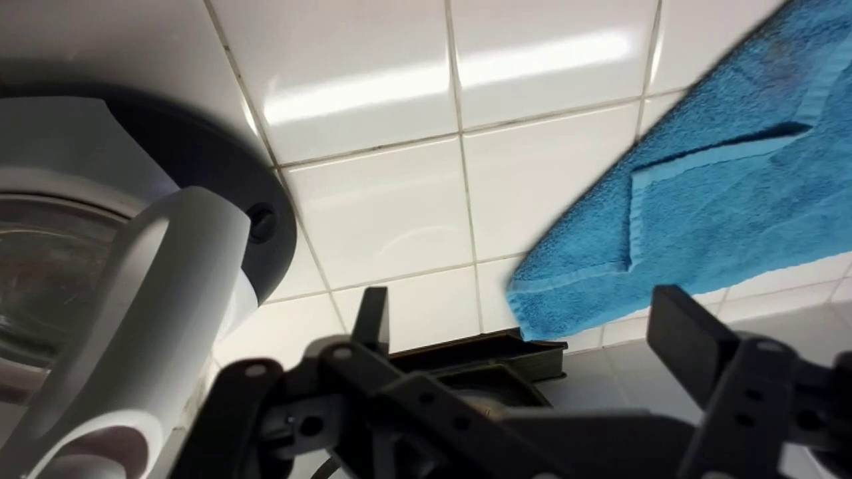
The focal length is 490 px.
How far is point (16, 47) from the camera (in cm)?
23.1
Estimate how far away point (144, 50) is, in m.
0.24
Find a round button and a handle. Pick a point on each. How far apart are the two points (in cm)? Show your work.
Round button: pixel (262, 223), depth ≈ 27.7 cm
Handle: pixel (169, 293), depth ≈ 17.3 cm
Difference in the image plane ≈ 2.9 cm
Depth difference = 27.7 − 17.3 = 10.4 cm
Total distance = √(difference in the image plane² + depth difference²) = √(2.9² + 10.4²) = 10.8 cm
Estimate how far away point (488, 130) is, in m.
0.29
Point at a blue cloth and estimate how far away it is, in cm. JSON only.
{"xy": [719, 199], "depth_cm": 34.0}
